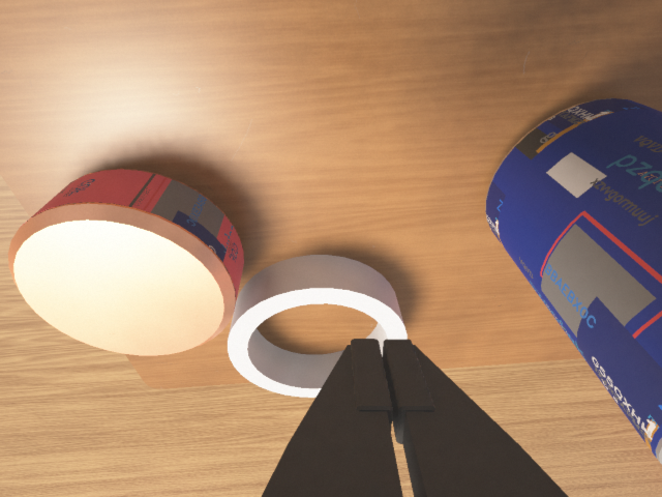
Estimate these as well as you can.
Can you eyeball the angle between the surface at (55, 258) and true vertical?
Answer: 90°
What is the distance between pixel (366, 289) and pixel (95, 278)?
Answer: 11.3 cm
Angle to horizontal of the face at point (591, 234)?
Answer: 90°
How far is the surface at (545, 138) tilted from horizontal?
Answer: 90°
